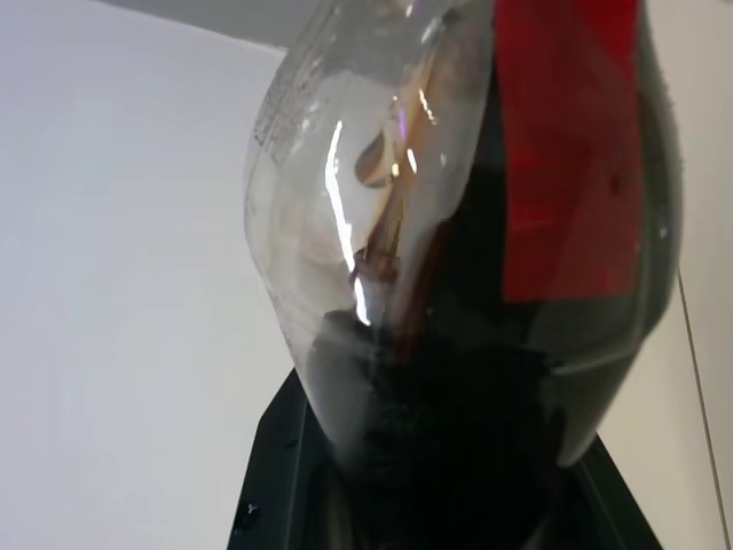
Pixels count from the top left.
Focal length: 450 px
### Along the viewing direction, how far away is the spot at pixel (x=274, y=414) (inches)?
Roughly 2.8 in.

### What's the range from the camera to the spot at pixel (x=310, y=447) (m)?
The spot at pixel (x=310, y=447) sits about 0.065 m away.

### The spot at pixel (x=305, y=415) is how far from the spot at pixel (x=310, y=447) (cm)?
Looks like 0.5 cm.

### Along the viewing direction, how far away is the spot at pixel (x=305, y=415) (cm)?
It's 6.7 cm away.

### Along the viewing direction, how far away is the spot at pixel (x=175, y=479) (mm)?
It's about 416 mm away.

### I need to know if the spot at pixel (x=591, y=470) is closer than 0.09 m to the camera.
yes

